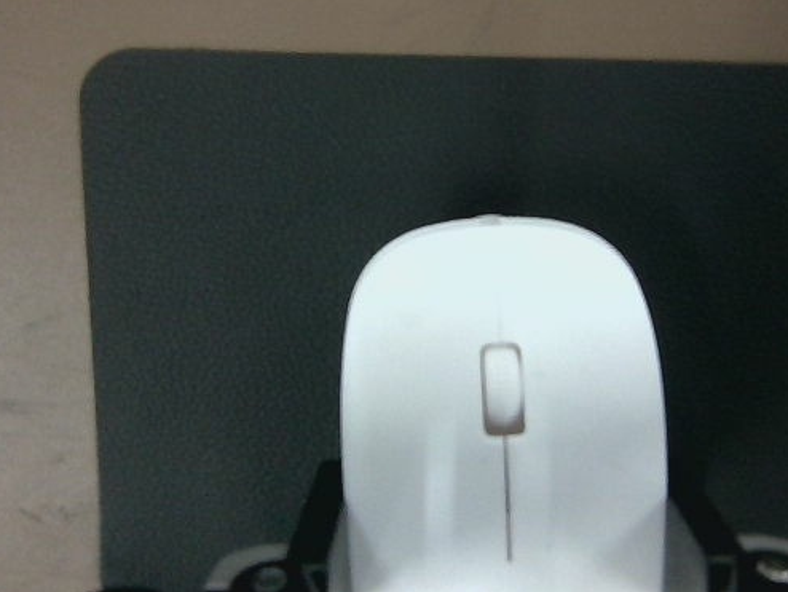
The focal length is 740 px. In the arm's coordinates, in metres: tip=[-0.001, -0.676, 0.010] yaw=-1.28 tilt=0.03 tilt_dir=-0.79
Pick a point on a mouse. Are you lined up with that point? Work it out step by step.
Mouse: at (506, 434)
Spot straight below the gripper: (499, 500)
Gap right in the image ≈ -0.001 m
Gap up in the image ≈ 0.022 m
Image right, in the arm's axes = (cos(yaw), sin(yaw)) = (cos(-1.28), sin(-1.28)) = (0.287, -0.958)
Image up, in the arm's axes = (-sin(yaw), cos(yaw)) = (0.958, 0.287)
Move = gap right * image right + gap up * image up = -0.001 * (0.287, -0.958) + 0.022 * (0.958, 0.287) = (0.021, 0.007) m
Target = tip + move = (-0.001, -0.676) + (0.021, 0.007) = (0.020, -0.669) m
Length of the move = sqrt(0.021^2 + 0.007^2) = 0.022 m
Lined up (within 0.02 m)? 0.022 >= 0.02, so no
